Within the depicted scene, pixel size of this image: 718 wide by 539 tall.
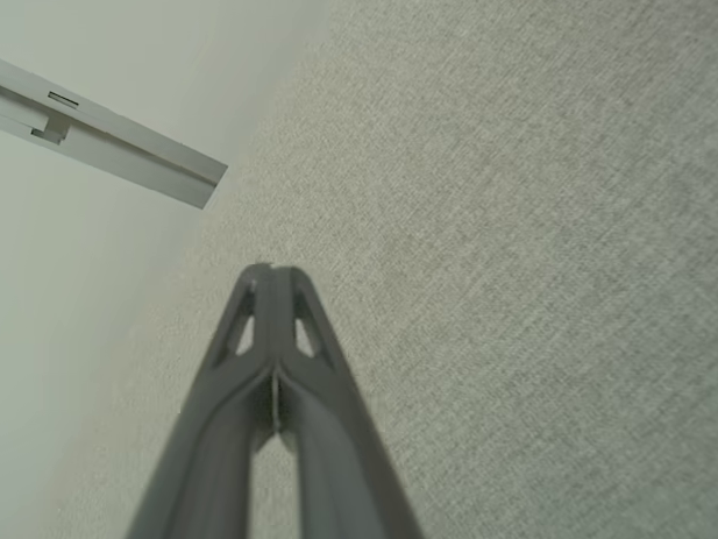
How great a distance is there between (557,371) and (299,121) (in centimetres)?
24.4

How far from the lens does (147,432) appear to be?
38.1 centimetres

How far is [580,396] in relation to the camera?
160mm

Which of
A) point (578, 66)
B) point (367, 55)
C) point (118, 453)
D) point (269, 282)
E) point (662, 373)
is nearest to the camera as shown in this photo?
point (269, 282)

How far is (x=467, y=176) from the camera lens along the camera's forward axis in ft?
0.705

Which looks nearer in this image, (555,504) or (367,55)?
(555,504)

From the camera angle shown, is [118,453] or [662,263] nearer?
[662,263]

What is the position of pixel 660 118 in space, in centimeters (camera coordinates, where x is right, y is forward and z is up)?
(8.0, 16.7, 4.1)

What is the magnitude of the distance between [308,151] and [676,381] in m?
0.232

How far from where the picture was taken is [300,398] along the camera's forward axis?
2.95 inches

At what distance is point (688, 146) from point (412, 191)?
98 mm

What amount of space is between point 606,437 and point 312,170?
0.207 meters

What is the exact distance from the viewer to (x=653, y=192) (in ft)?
0.532

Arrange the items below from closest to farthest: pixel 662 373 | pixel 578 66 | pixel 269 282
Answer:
pixel 269 282, pixel 662 373, pixel 578 66

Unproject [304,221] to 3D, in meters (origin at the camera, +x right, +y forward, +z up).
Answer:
(-0.029, 0.303, 0.025)

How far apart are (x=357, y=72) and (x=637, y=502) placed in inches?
9.39

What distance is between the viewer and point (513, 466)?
168mm

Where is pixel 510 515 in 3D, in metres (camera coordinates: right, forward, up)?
(0.039, 0.165, -0.065)

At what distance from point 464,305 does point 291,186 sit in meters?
0.167

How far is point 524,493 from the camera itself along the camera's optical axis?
16.4cm

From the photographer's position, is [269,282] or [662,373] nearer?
[269,282]

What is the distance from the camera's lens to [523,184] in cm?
19.5

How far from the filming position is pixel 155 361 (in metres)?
0.428
